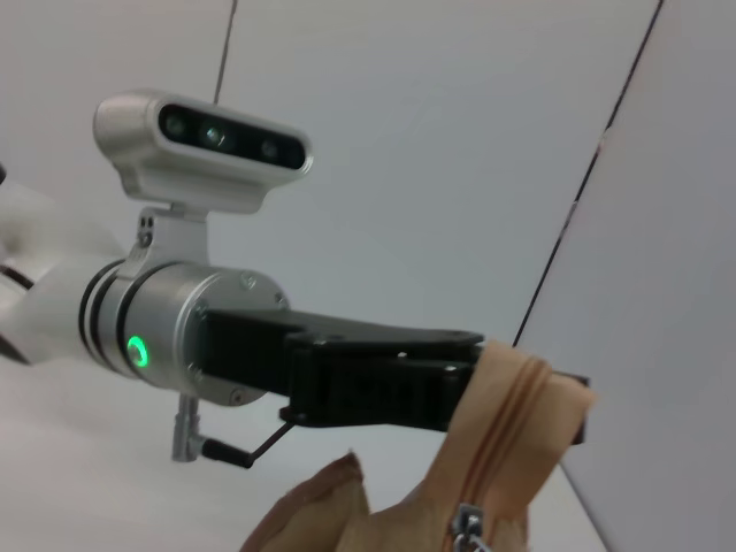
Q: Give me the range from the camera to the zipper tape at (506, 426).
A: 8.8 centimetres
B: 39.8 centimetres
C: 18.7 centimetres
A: C
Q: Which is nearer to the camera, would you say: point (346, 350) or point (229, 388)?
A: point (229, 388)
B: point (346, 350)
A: B
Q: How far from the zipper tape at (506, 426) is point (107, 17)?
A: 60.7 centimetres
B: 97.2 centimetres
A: A
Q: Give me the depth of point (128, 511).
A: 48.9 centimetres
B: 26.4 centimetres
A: A
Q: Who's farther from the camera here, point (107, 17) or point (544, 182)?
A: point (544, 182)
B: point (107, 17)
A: A
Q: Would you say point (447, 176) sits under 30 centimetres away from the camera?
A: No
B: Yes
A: A
